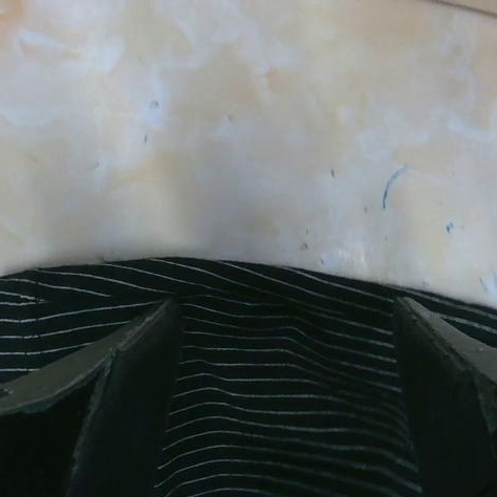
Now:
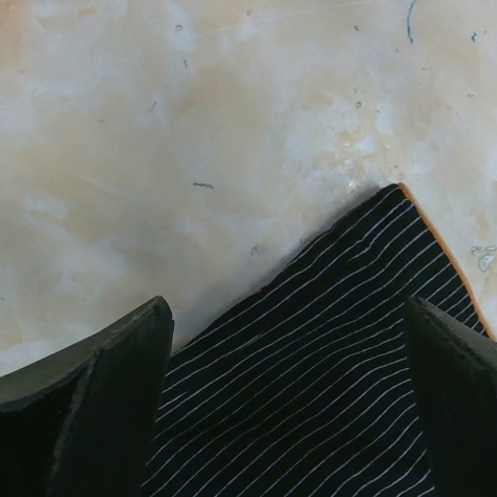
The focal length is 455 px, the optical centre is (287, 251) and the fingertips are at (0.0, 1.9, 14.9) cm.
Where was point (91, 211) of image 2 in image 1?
out of view
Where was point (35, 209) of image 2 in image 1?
out of view
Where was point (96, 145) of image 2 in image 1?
[19, 179]
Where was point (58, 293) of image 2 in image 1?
out of view
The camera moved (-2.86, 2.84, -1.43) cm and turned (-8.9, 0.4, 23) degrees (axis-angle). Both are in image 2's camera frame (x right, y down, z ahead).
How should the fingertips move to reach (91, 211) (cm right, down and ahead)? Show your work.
Same point in image 1: out of view, so can't triangulate
Depth ≈ 16.0 cm
Right of the camera = (x − centre x) × depth ÷ focal length = (91 − 287) × 16.0 ÷ 455 = -6.9 cm
Down from the camera = (y − centre y) × depth ÷ focal length = (211 − 251) × 16.0 ÷ 455 = -1.4 cm
Offset = (right, down, depth) − fingertips = (-6.9, -1.4, 16.0) − (0.0, 1.9, 14.9) = (-6.9, -3.3, 1.1) cm
If I closed now, would that point be between the fingertips? no
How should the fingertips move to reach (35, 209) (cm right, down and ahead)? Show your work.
Same point in image 1: out of view, so can't triangulate
Depth ≈ 15.6 cm
Right of the camera ≈ -8.8 cm
Down from the camera ≈ -1.5 cm
Offset = (right, down, depth) − fingertips = (-8.8, -1.5, 15.6) − (0.0, 1.9, 14.9) = (-8.8, -3.4, 0.7) cm
If I closed now, would that point be between the fingertips? no
